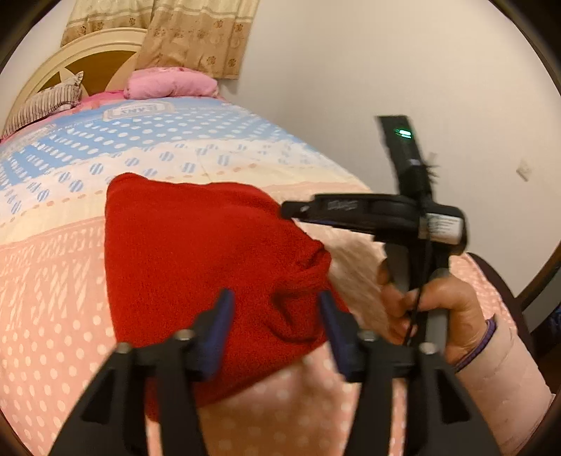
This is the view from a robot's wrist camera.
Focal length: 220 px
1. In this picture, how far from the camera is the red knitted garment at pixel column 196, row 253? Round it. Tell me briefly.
7 inches.
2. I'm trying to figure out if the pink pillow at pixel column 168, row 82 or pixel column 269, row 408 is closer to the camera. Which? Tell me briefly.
I'd say pixel column 269, row 408.
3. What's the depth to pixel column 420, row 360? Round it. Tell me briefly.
About 2 inches.
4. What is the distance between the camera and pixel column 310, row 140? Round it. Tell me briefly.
I'd say 64 inches.
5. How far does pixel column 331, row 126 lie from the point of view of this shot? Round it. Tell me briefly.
About 55 inches from the camera.
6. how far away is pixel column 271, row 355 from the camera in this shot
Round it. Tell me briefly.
The camera is 5 inches from pixel column 271, row 355.
